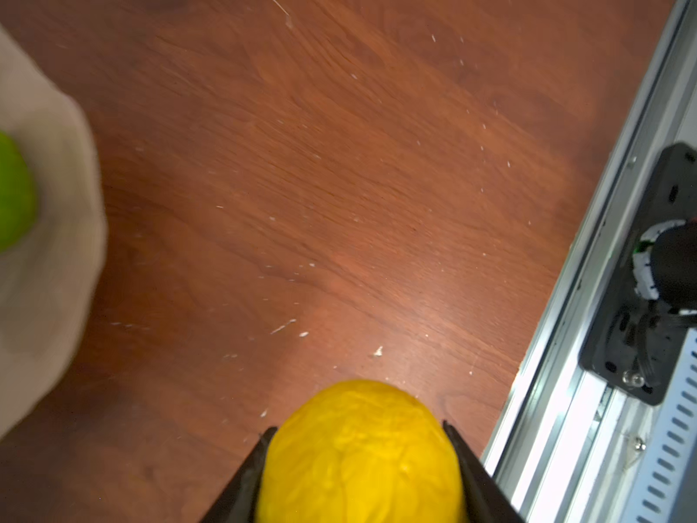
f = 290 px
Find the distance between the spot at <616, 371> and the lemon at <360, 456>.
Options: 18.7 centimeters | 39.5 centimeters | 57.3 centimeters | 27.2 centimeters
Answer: 27.2 centimeters
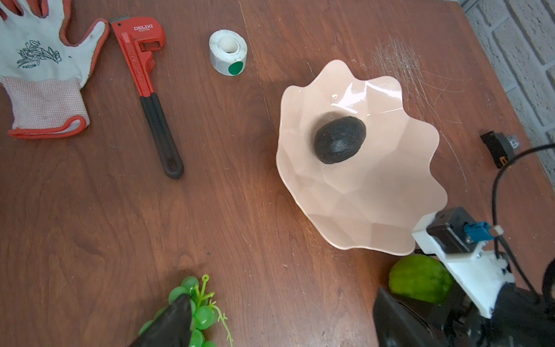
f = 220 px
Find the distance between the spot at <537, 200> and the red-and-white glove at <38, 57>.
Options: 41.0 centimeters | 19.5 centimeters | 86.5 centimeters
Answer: 86.5 centimeters
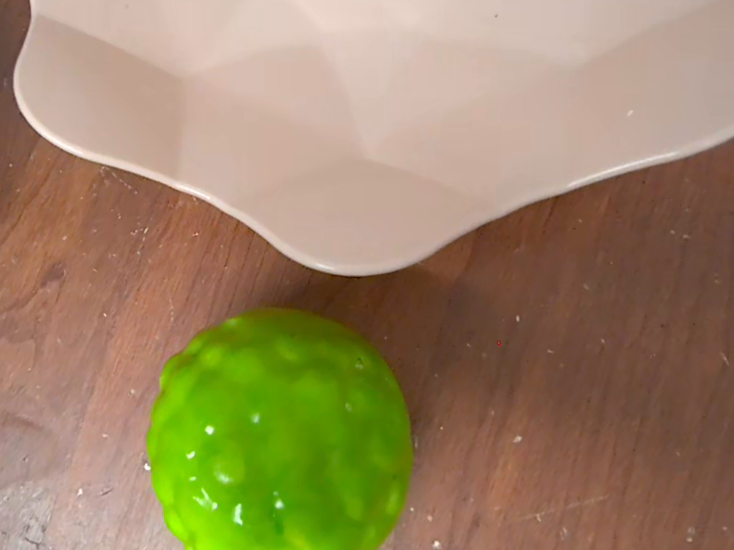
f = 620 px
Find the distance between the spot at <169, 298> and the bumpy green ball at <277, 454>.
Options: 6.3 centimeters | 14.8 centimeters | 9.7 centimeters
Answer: 9.7 centimeters
